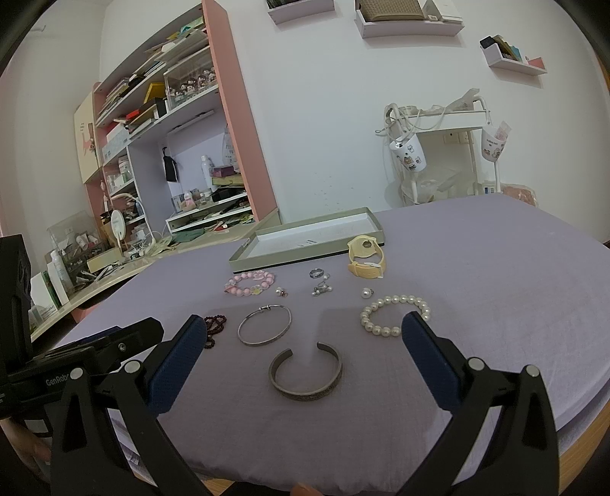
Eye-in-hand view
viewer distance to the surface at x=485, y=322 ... 0.173 metres
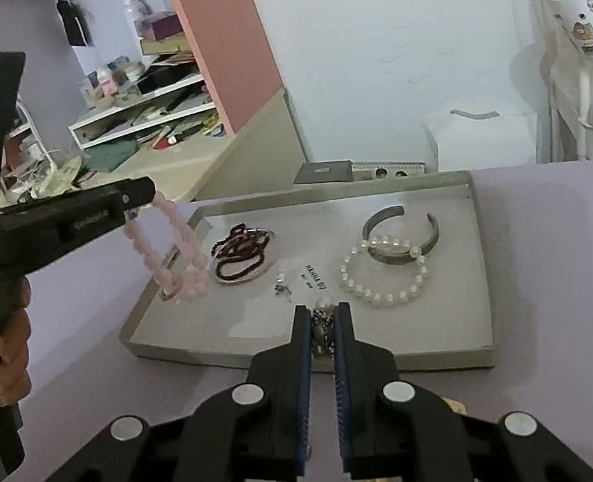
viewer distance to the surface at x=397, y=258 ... 0.308 metres
